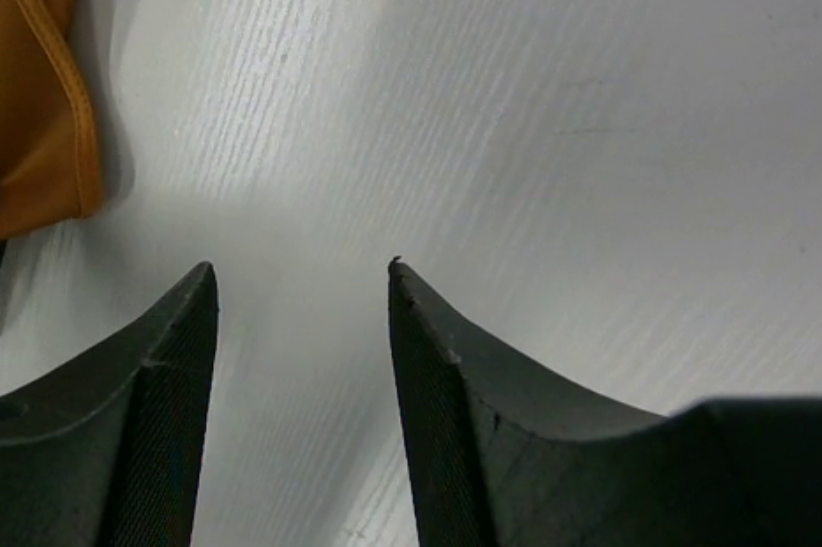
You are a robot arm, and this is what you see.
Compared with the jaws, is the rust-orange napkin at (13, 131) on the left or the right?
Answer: Going by the photo, left.
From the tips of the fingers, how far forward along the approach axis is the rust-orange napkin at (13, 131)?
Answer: Around 9.8 centimeters to go.
